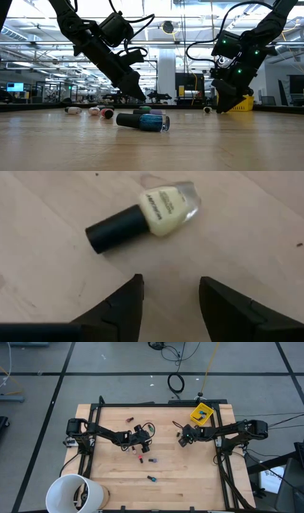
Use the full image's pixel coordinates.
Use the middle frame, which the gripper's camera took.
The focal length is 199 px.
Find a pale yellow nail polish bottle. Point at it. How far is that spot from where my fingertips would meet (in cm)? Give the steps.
Where the fingertips would meet: at (170, 283), depth ≈ 10.9 cm
Pale yellow nail polish bottle: at (141, 215), depth ≈ 10.6 cm
Forward = object depth - fingertip depth = 10.6 - 10.9 = -0.3 cm
Right of the fingertips ≈ -1.5 cm
Down from the fingertips ≈ -3.6 cm
Distance = √(forward² + right² + down²) = √((-0.3)² + (-1.5)² + (-3.6)²) = 3.9 cm
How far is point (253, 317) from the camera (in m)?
0.061
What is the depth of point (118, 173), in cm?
12.2
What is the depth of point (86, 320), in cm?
5.9
